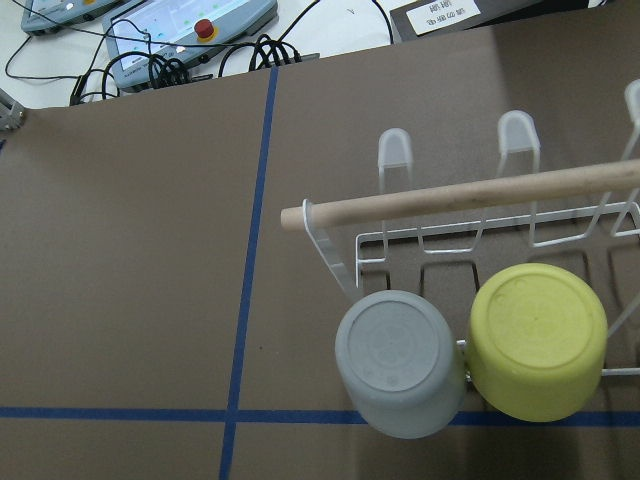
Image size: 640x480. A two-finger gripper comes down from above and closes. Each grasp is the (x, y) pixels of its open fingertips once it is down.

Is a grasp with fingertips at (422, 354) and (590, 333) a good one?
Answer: No

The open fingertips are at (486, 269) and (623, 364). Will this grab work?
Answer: Yes

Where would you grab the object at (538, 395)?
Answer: [[470, 294], [593, 401]]

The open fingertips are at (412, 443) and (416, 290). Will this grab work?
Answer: Yes

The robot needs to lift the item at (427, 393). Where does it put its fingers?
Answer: [[391, 283], [426, 449]]

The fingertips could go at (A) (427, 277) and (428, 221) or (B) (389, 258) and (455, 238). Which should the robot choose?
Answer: A

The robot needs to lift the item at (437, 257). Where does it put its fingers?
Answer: [[406, 268], [497, 229]]

